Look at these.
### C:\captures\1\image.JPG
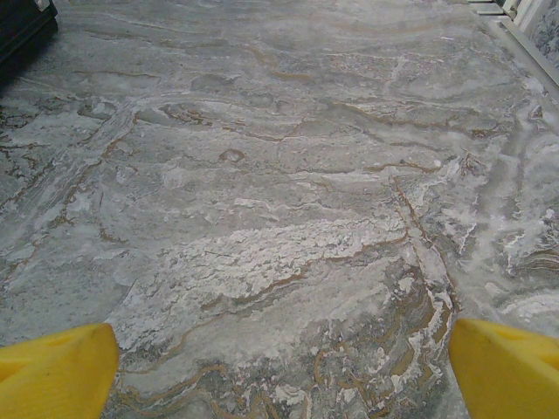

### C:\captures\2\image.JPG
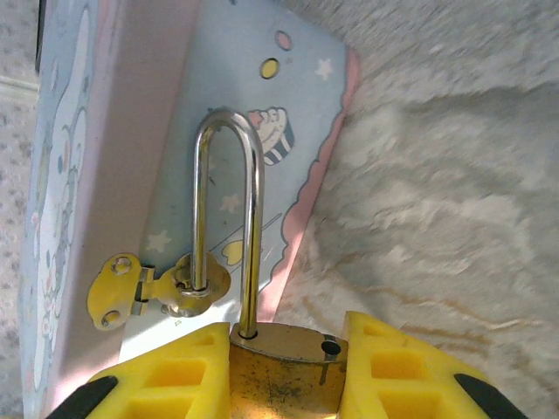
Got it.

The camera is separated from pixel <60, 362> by 9 cm.
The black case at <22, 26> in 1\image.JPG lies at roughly 24 cm from the camera.
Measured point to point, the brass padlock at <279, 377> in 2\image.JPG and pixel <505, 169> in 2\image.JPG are 7 cm apart.
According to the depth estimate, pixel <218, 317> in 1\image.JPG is 15 cm from the camera.
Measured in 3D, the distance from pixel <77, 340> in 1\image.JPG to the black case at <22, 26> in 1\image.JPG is 27 cm.
